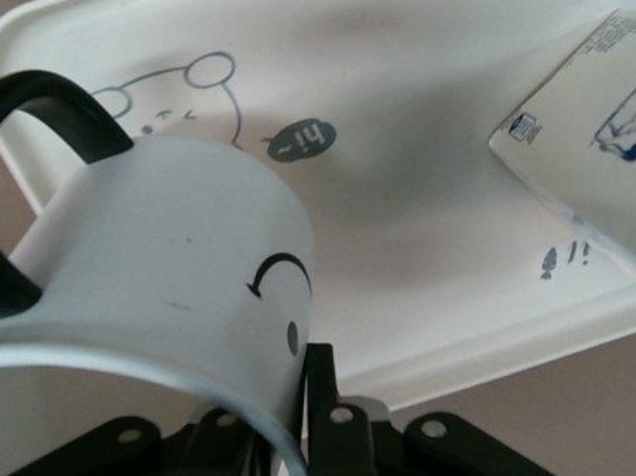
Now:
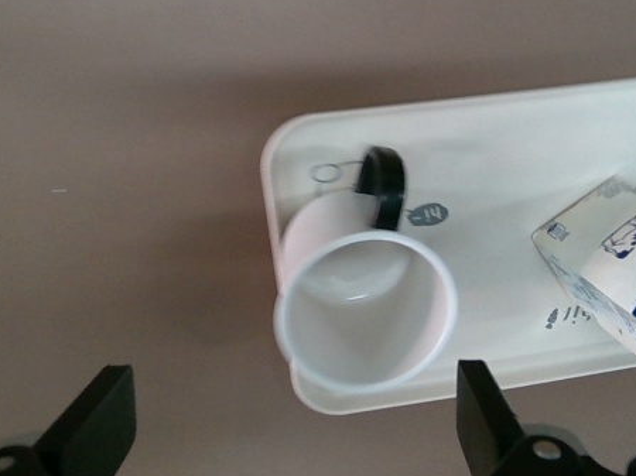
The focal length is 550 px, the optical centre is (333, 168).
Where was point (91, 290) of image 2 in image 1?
out of view
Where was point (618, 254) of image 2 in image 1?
[626, 154]
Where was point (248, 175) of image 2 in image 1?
out of view
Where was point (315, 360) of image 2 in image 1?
hidden
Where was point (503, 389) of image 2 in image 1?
[493, 374]
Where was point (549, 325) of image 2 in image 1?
[545, 274]
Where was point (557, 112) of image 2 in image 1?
out of view
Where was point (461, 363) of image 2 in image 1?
on the gripper
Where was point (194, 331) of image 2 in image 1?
out of view
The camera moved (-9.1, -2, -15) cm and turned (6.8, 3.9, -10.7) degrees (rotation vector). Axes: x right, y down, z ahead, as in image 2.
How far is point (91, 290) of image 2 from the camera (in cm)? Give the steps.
Match in image 1: out of view, so can't triangulate
Depth by eye ≈ 35.8 cm
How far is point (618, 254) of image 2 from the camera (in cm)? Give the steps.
Match in image 1: (626, 154)
Lens distortion: small
With the camera's turn undone = (626, 154) rotated by (-6.8, -3.9, 10.7) degrees = (574, 269)
Shift in x = 574 - 618 = -44 px
Pixels from centre = 574 - 333 = 241 px
Depth = (focal length * move right - pixels from centre * move ahead) / shift = (550 * (-9.1) - 241 * (-15)) / (-44) = (-5005 - (-3615)) / (-44) = -1390 / (-44) = 31.6 cm
